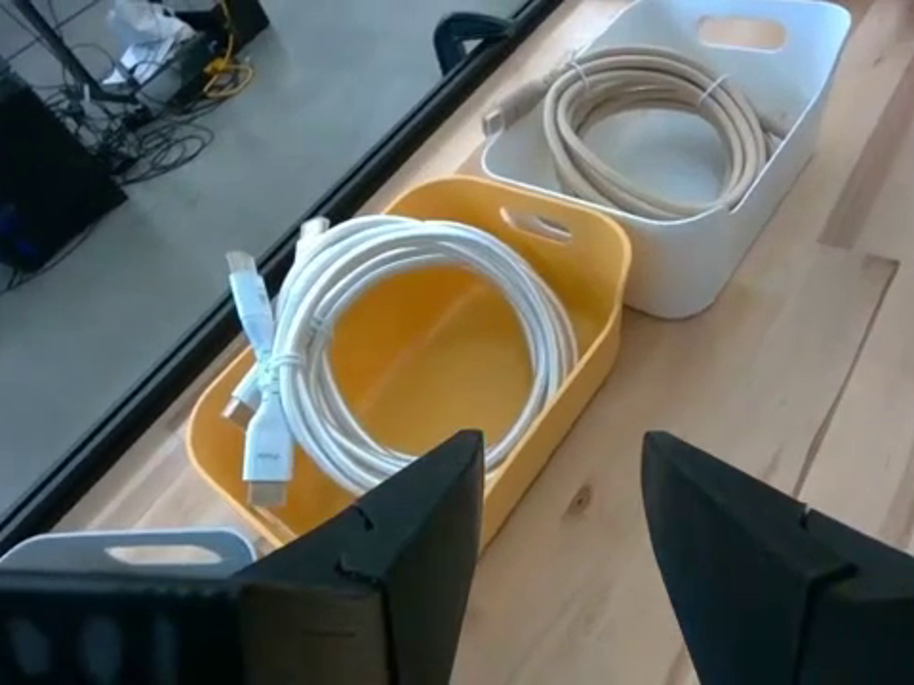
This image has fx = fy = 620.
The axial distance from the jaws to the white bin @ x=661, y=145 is 354 mm.
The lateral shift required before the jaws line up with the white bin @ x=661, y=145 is 108 mm right.
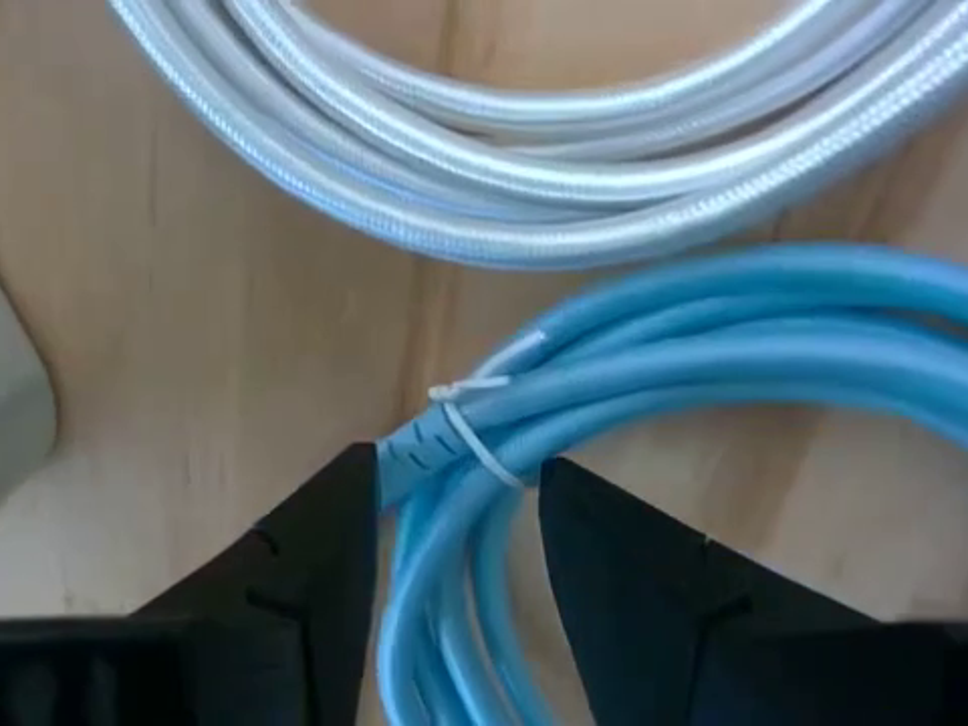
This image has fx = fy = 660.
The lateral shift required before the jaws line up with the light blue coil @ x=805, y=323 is 50 mm right.
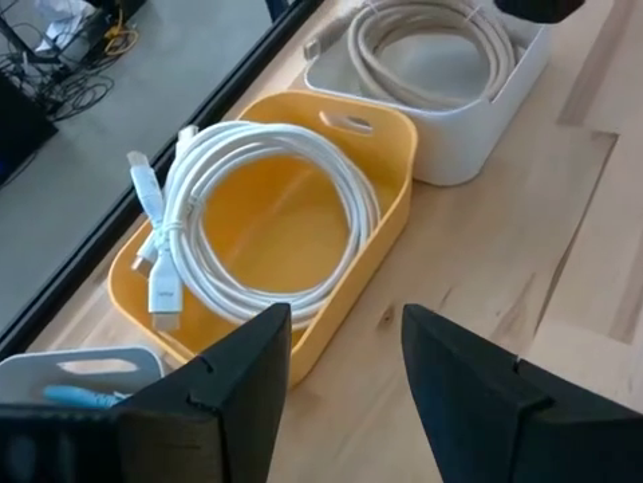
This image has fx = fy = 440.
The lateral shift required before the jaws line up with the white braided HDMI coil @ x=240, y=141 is 49 mm left.
